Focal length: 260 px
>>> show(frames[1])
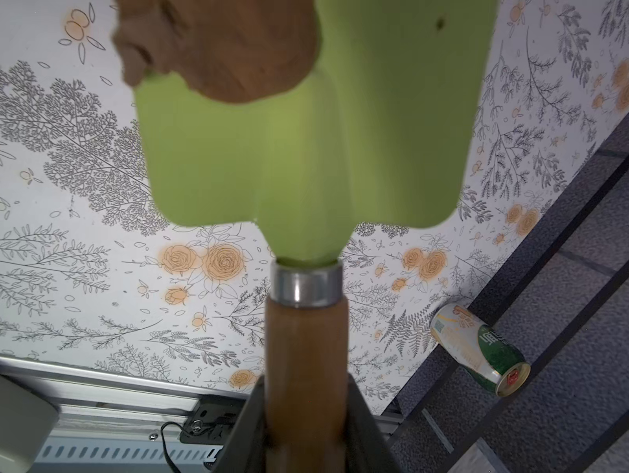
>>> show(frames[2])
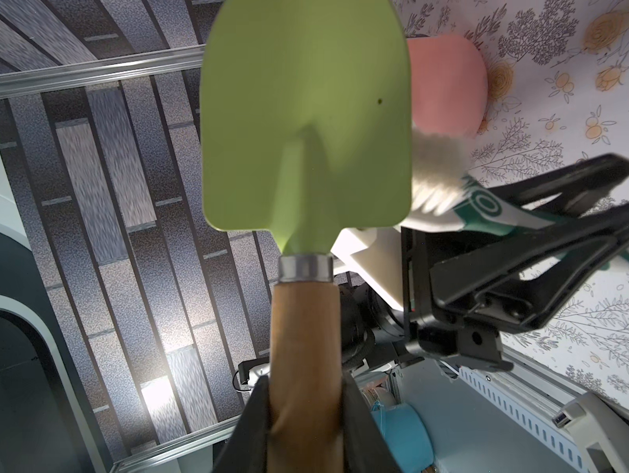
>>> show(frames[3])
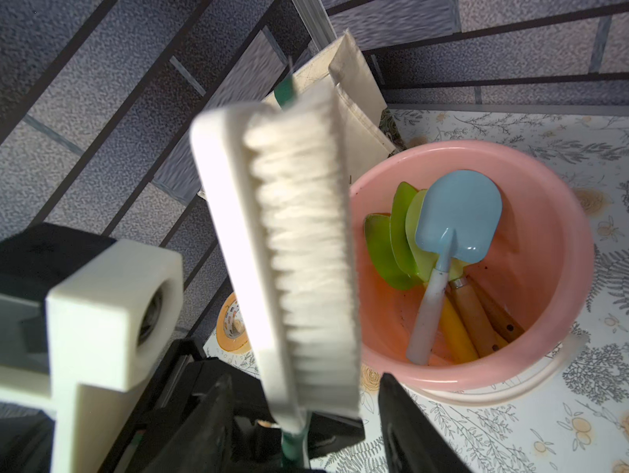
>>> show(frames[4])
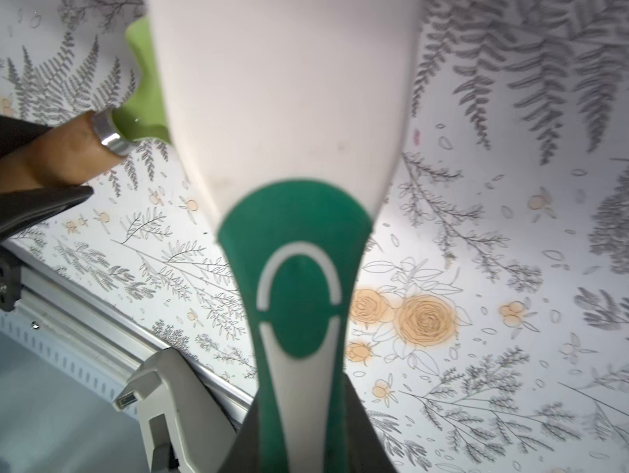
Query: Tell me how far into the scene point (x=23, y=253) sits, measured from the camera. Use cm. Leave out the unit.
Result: 25.2
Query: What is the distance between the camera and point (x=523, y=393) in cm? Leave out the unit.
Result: 19.0
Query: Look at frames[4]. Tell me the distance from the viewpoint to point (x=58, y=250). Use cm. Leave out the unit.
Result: 24.0
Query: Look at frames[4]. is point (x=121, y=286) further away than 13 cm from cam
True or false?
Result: True
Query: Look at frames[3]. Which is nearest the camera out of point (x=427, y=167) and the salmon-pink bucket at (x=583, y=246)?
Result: salmon-pink bucket at (x=583, y=246)
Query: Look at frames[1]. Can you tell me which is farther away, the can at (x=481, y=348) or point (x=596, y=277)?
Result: point (x=596, y=277)
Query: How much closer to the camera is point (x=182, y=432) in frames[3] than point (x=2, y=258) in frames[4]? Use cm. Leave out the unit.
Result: 18.4
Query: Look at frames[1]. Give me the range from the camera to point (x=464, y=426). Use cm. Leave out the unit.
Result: 45.8
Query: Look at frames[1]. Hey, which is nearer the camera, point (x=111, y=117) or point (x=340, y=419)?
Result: point (x=340, y=419)
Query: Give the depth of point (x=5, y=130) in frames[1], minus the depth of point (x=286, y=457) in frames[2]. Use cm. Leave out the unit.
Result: 10.1
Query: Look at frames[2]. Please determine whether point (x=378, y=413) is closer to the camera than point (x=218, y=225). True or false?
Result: False
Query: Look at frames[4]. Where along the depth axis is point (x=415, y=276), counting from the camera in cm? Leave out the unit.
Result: 18.0
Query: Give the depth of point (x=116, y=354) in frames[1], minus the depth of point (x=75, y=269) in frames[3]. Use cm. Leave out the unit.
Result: 18.2
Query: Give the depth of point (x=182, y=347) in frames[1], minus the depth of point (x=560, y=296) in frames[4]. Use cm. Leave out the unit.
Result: 11.2
